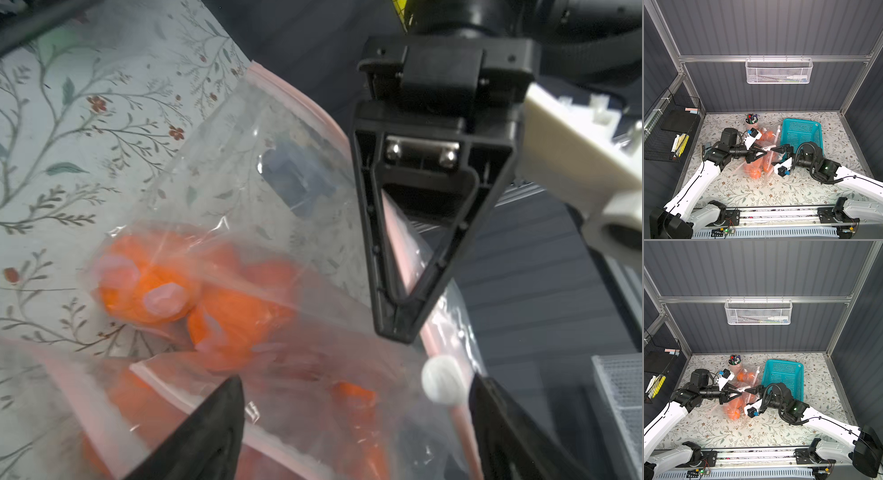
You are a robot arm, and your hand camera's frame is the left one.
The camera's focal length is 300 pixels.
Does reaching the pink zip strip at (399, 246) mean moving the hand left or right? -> I'm going with right.
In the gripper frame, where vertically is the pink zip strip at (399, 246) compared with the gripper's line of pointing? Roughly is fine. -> Shift 2 cm up to line up.
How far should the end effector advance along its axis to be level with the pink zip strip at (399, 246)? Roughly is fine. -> The pink zip strip at (399, 246) is 5 cm ahead.
